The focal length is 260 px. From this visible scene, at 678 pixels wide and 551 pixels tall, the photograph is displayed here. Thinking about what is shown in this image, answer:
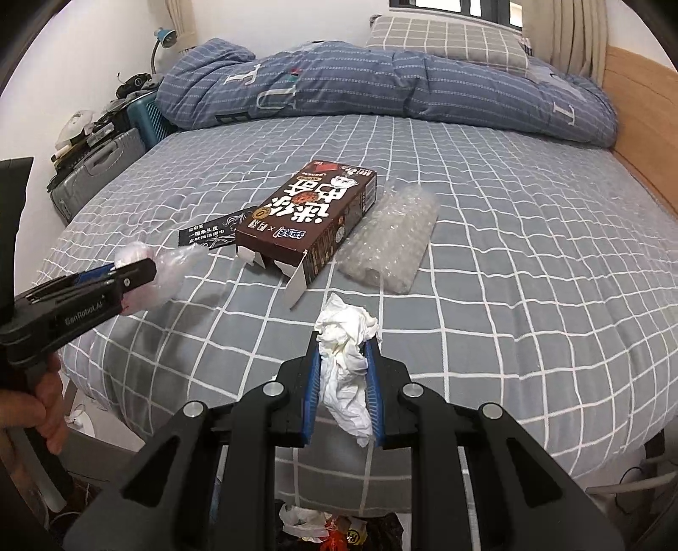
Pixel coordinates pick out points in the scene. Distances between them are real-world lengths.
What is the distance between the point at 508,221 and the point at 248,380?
0.345m

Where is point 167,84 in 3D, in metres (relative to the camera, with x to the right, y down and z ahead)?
(-0.713, -0.765, 0.642)

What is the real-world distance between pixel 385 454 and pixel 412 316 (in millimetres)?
109

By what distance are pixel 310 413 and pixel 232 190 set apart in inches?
15.75

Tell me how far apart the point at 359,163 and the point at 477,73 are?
55.2 cm

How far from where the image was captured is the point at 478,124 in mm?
625

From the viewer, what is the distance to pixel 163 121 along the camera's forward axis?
798 mm

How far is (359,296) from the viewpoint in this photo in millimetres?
225

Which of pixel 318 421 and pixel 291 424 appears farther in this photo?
pixel 318 421

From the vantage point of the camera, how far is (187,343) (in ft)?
0.647

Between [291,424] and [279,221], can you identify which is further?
[279,221]

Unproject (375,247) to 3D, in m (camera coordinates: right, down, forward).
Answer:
(0.026, -0.025, 0.227)

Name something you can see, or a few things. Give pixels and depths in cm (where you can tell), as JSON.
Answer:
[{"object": "trash bin", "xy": [339, 530]}, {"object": "crumpled white tissue", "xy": [345, 339], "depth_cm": 10.6}]

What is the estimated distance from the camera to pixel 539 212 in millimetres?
305

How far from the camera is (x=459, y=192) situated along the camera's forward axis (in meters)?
0.341

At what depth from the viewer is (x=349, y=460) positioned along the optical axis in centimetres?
13.9

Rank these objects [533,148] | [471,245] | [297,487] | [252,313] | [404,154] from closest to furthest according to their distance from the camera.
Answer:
[297,487] < [252,313] < [471,245] < [404,154] < [533,148]

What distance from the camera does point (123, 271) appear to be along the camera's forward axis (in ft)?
0.435
